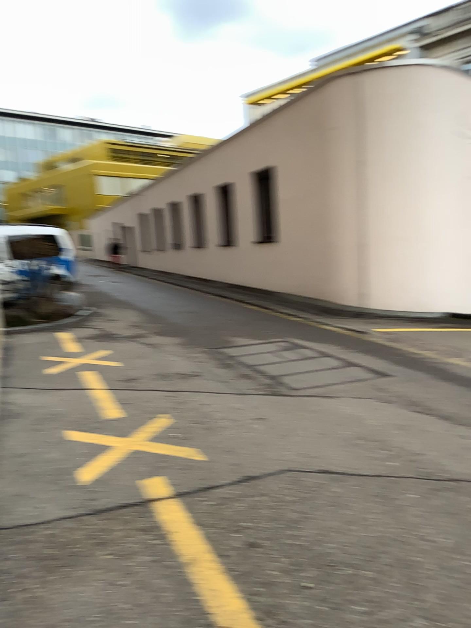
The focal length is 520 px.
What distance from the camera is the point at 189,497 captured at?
118 inches

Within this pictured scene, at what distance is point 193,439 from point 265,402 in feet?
3.26

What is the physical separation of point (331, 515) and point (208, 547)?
2.29 ft

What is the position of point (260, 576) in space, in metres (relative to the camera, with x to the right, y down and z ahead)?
(0.11, 1.19, 2.29)

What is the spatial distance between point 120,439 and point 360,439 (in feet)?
5.83

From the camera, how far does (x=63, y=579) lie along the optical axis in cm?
228

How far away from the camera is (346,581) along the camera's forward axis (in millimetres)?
2242

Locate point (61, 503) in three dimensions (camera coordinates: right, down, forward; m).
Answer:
(-0.99, 1.12, 2.96)

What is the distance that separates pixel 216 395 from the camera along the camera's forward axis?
4910mm

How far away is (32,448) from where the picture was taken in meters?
3.71

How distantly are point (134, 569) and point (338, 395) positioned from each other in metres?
2.86

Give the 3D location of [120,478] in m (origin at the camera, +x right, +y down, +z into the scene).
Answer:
(-0.71, 1.07, 3.25)

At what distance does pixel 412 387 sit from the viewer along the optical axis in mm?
4938

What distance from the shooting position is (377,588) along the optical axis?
2.19 metres

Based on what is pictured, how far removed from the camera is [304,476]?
3.24 meters

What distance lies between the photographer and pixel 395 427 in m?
4.01

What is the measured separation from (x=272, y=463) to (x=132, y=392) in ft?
6.57
